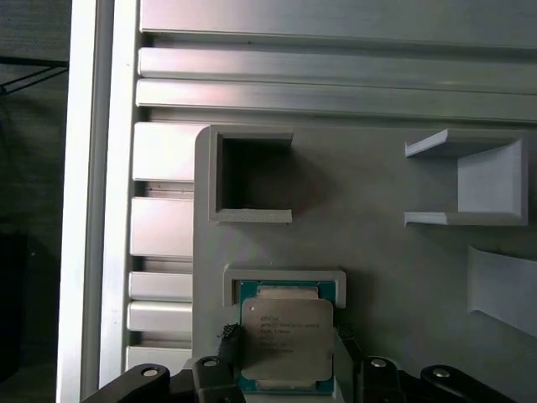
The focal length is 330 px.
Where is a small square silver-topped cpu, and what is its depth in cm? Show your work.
Pixel: (289, 332)
Edges: (286, 381), (288, 299)
Span in the image = sqrt((288 - 286)**2 + (381 - 299)**2) = 82 px
Actual span ~ 3.8 cm
Depth = focal length * actual span / span in the image = 330 * 3.8 / 82 = 15.3 cm
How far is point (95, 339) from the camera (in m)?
0.176
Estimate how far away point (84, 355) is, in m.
0.175
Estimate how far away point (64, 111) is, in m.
1.012
